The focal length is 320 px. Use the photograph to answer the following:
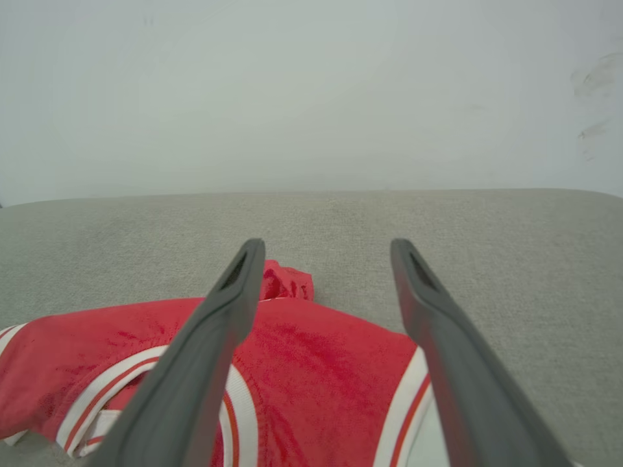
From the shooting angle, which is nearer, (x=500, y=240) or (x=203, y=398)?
(x=203, y=398)

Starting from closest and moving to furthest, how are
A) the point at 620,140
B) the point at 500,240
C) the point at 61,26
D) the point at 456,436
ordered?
the point at 456,436
the point at 500,240
the point at 620,140
the point at 61,26

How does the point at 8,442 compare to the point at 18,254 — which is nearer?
the point at 8,442

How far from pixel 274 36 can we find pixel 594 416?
604 millimetres

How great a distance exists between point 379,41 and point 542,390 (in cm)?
51.1

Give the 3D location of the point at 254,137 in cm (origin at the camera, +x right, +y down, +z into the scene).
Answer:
(-11.4, -19.0, 62.5)

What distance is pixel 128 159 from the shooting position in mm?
707

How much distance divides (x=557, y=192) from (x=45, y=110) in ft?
3.179

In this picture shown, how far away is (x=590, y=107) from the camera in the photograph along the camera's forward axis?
0.495 metres

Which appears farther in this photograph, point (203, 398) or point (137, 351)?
point (137, 351)

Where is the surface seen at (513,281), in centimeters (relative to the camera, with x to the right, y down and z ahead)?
(18.3, 4.4, 28.0)

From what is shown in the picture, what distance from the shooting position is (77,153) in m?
0.721

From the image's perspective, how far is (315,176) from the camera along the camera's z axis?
0.652m

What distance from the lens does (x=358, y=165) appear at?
62.3 centimetres

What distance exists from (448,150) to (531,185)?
0.586ft

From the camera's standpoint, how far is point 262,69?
21.69 inches

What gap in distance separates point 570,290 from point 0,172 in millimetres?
1177

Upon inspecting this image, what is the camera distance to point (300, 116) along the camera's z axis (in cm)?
58.7

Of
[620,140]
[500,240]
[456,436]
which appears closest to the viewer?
[456,436]

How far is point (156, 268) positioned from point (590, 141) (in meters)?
0.712

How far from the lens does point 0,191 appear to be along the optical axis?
841mm

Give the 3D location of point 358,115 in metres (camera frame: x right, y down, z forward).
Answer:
(0.084, -0.214, 0.568)

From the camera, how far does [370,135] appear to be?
0.586 m
